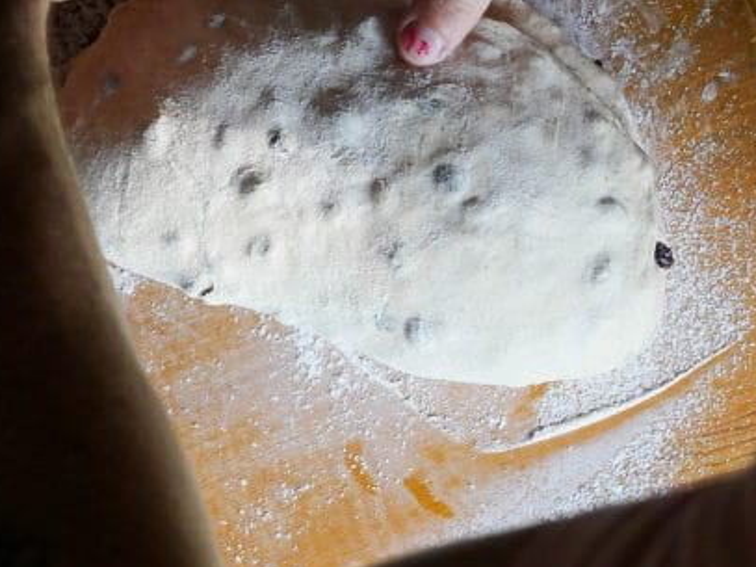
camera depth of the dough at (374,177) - 685mm.
